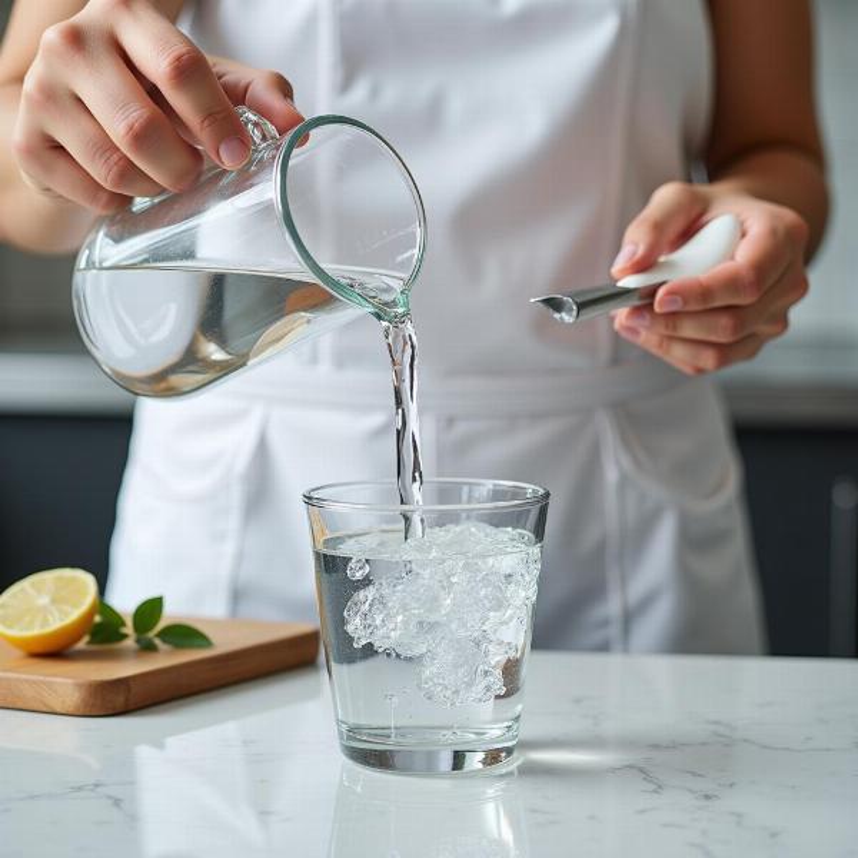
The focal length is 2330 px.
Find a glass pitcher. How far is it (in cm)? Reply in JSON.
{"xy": [250, 256], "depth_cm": 89.2}
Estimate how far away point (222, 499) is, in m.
1.23
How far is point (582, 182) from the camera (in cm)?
121.1
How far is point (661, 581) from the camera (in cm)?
122.2
